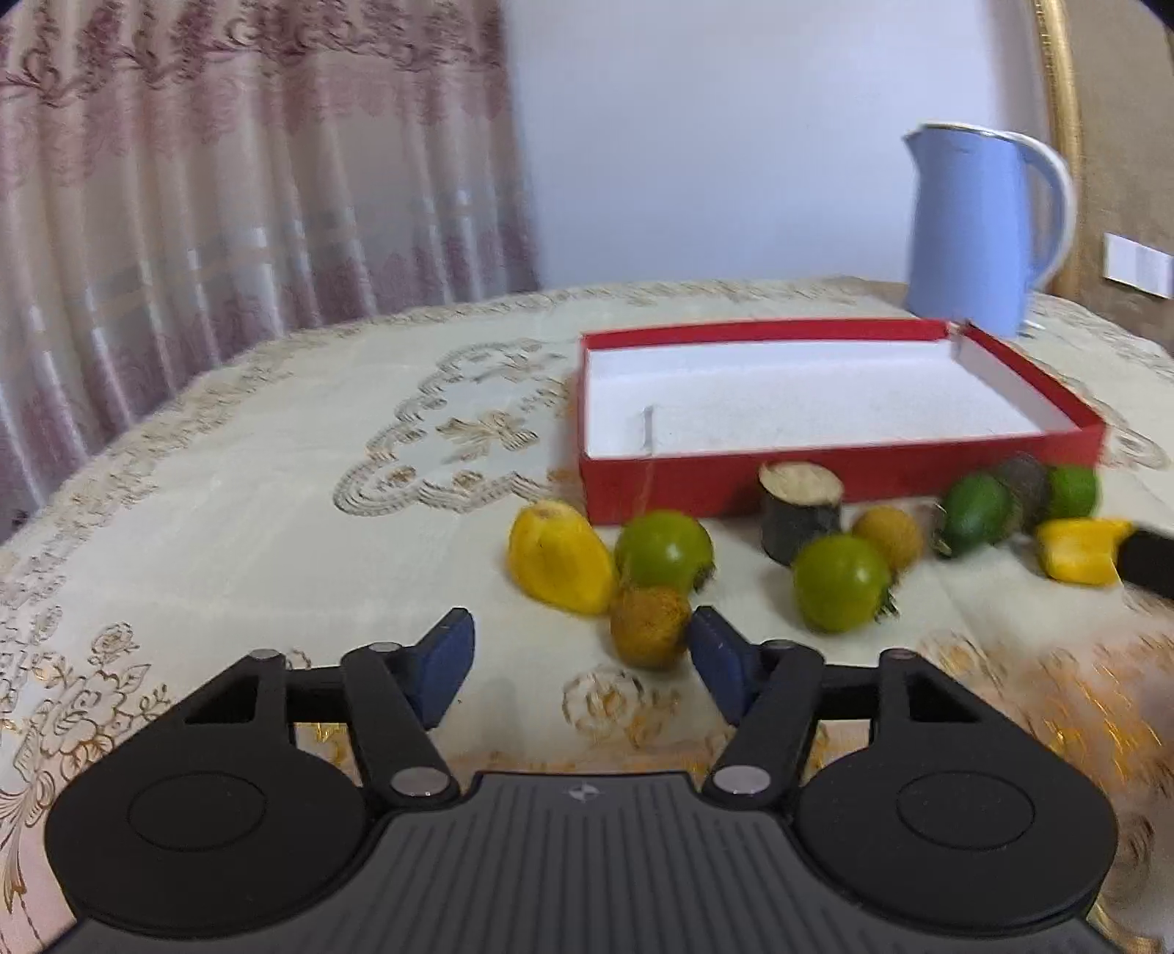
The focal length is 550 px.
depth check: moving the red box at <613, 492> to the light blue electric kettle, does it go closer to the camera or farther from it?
Farther
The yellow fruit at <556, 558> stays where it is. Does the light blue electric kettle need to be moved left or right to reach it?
Left
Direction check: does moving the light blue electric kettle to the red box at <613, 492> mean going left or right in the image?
Left
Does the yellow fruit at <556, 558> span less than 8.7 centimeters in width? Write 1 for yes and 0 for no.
1
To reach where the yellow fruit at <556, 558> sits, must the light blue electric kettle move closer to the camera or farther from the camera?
Closer
